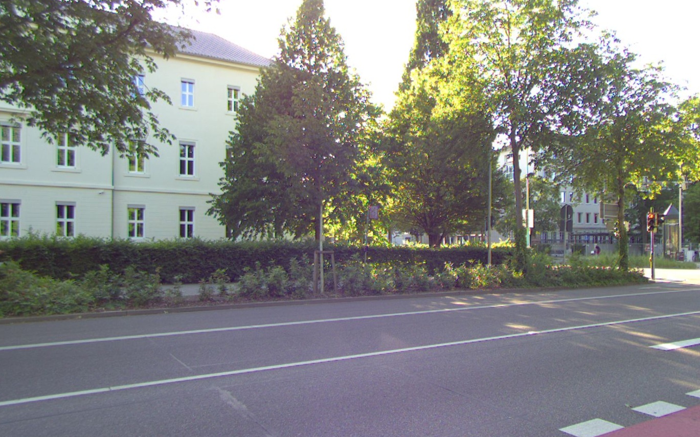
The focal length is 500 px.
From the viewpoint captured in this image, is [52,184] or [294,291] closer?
[294,291]

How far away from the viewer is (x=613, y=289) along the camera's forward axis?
16.0m

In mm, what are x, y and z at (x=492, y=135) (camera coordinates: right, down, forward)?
(5920, -3314, 20998)

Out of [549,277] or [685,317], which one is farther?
[549,277]

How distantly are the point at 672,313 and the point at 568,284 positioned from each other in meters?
9.30

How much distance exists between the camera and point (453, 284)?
674 inches

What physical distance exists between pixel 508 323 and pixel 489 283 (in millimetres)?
8871

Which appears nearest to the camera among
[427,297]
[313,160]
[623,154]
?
[427,297]

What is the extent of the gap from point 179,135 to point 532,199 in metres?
48.4

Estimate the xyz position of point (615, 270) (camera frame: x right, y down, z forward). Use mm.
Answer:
(11204, 2107, 21123)

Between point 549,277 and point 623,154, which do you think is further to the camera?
point 623,154

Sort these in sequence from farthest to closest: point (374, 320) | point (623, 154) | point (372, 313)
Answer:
1. point (623, 154)
2. point (372, 313)
3. point (374, 320)

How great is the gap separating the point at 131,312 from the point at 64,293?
5.78ft

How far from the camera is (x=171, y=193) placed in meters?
32.2

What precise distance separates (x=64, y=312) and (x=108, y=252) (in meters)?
6.63

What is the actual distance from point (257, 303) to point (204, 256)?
6903mm

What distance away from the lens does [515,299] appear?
13227 millimetres

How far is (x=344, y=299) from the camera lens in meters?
13.4

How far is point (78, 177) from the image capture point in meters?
29.3

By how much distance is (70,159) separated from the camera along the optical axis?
2924 cm

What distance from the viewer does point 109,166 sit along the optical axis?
1191 inches

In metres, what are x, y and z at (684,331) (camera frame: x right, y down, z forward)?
(5.48, 1.79, 8.18)

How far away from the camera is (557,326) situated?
337 inches
